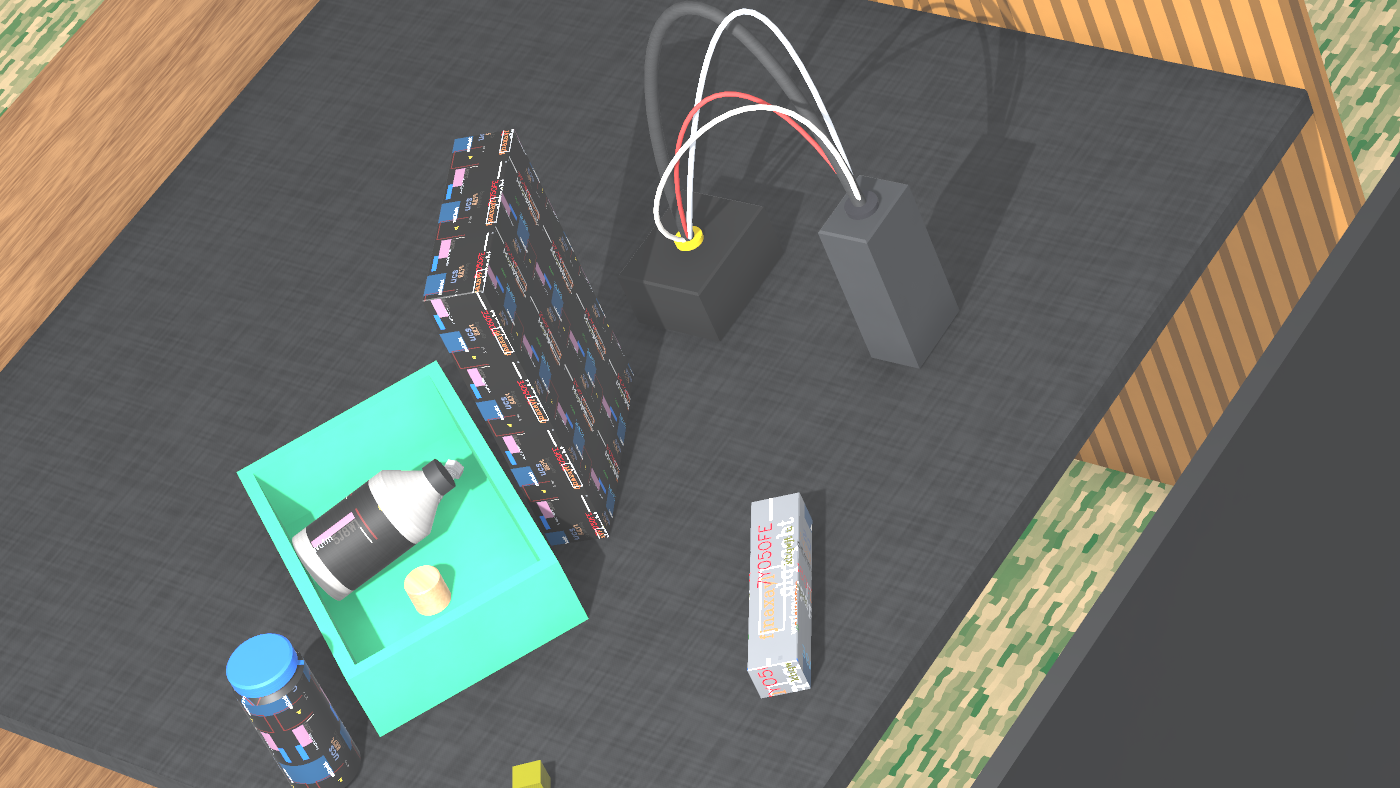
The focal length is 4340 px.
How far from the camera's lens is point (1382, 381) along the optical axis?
3.56 metres

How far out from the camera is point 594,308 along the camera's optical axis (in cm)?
374.9

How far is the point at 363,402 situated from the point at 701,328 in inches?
11.96

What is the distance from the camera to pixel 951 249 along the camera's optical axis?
149.75 inches

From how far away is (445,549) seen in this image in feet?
12.29

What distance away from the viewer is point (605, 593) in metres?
3.65

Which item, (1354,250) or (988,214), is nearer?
(1354,250)

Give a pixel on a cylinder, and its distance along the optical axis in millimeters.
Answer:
(427, 590), 3677 millimeters

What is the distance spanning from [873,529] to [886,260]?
22.7 cm

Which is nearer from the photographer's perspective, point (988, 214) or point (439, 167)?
point (988, 214)

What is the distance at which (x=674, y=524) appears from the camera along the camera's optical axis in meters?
3.68

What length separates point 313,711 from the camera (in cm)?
353.2

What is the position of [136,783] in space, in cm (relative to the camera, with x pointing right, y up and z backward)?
(-57.1, -39.5, -439.4)

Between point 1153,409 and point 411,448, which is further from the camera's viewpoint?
point 1153,409

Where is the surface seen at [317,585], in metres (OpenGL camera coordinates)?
(-0.332, -0.166, -3.769)

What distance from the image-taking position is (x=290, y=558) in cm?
369.6

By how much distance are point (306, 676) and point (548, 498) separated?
27.9 centimetres

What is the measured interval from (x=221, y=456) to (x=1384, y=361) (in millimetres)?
1066
